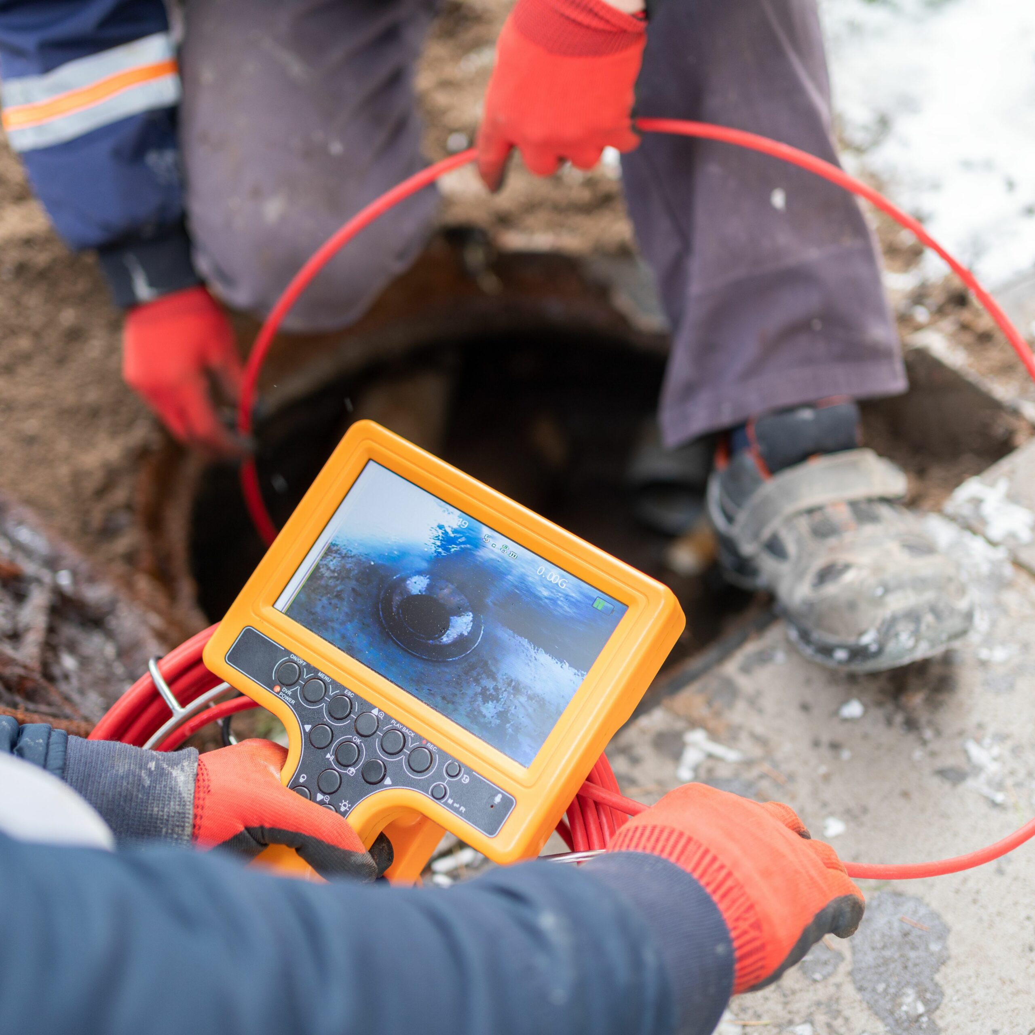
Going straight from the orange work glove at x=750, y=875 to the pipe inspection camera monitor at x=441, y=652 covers 199 mm.
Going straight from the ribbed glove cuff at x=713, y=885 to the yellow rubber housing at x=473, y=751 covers 142 mm.
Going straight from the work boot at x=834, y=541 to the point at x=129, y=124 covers 591 mm.
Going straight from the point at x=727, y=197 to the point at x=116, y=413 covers 584 mm.
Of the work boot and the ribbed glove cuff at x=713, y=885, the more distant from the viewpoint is the work boot.
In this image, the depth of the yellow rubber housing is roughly 595 mm.
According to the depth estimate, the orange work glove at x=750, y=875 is 539 mm from the camera.
